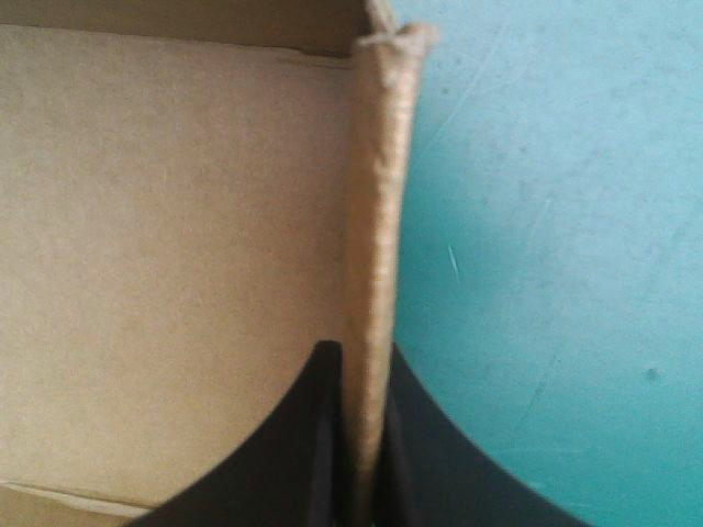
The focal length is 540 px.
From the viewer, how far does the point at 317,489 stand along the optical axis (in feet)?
0.221

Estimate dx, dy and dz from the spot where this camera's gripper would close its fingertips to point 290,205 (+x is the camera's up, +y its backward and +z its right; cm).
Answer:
(4.3, -5.5, -2.1)

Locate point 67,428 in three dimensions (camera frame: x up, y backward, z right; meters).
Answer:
(-0.072, -0.205, -0.106)

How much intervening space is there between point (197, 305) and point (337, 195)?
6.3cm

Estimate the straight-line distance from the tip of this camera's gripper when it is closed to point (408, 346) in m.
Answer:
0.075

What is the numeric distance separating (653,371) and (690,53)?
0.342 feet

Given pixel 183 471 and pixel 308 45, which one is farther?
pixel 183 471

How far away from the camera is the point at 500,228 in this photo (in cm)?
18.3

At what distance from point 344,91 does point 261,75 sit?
26 mm

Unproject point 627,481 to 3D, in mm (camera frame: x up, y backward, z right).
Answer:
(-87, -196, 99)

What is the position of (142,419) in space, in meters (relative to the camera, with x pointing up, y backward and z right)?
(-0.067, -0.201, -0.076)

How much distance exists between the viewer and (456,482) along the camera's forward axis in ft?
0.226

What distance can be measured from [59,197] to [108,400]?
0.076 m

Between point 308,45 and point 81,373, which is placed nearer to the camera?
point 308,45

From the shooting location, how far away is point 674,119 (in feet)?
0.560

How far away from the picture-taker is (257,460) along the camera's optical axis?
0.074 metres

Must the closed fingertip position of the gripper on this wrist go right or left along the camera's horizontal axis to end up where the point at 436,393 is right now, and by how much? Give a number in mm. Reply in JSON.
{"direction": "right", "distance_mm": 30}

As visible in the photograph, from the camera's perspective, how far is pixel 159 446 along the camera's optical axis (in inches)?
7.93

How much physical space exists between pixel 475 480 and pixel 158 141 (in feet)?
0.478

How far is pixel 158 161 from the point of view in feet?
0.583

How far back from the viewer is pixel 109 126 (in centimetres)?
17.7

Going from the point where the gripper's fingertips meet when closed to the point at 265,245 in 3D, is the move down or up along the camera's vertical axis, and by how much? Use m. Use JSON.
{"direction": "up", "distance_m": 0.030}

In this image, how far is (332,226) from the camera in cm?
17.8

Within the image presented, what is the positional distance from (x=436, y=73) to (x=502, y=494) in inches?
5.42
